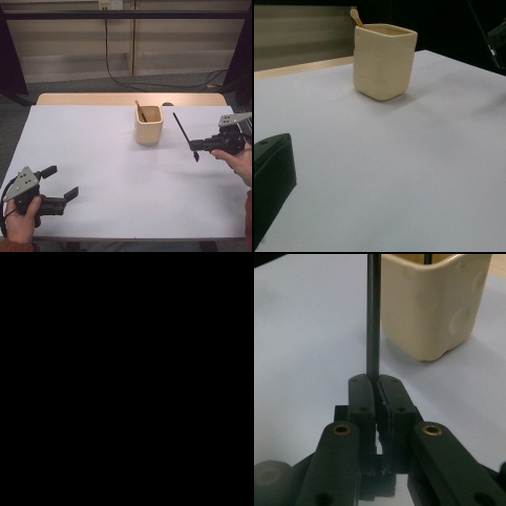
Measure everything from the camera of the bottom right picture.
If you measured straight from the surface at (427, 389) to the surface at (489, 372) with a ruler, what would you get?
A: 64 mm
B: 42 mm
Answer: A
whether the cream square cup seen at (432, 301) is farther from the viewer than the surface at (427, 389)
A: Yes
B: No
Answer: B
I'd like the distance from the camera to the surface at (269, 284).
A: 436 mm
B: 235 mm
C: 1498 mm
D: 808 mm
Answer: A
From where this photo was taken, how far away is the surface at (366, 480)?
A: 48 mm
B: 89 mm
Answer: B
